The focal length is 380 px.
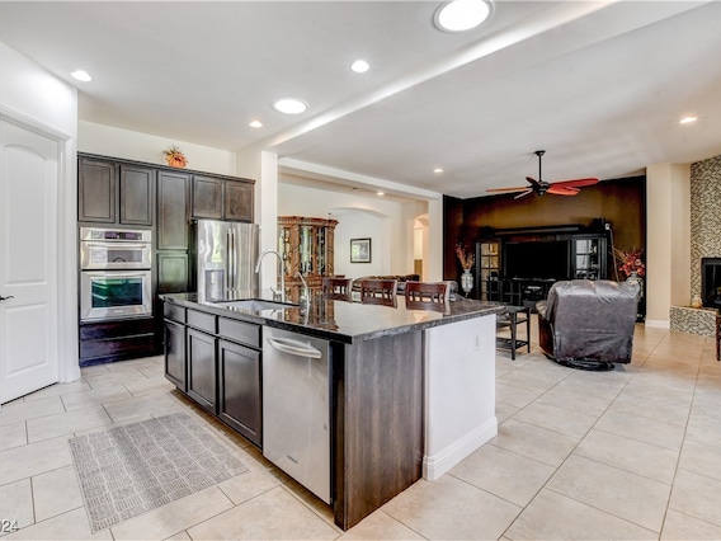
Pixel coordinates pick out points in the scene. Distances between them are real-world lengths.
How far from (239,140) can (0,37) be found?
2.57 m

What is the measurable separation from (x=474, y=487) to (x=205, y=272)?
3.97 metres

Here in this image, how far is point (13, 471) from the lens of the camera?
6.78 ft

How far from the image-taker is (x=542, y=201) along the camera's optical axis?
8.52m

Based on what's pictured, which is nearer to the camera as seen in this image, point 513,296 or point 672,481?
point 672,481

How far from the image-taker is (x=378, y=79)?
11.1ft

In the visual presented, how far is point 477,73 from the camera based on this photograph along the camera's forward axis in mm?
2996

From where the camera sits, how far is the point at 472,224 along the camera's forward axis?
970cm

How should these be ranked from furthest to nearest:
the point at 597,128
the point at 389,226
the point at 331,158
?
the point at 389,226 > the point at 331,158 > the point at 597,128

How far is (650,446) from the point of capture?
245cm

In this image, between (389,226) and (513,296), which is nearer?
(513,296)

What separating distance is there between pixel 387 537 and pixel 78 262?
4018mm

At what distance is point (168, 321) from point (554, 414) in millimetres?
3225

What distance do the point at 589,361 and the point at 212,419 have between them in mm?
3981

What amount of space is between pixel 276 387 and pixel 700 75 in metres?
4.35

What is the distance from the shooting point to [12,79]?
298 centimetres

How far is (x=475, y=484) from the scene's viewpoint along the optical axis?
2.01m

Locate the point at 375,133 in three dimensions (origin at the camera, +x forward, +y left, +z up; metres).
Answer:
(4.82, -0.18, 1.74)

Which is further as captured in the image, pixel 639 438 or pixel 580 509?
pixel 639 438

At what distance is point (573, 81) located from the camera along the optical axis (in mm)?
3441

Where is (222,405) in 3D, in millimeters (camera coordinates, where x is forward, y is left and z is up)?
(2482, 912, -894)

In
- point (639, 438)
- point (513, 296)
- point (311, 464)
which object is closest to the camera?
point (311, 464)

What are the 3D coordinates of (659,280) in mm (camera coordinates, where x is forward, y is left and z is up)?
(6632, -5151, -164)
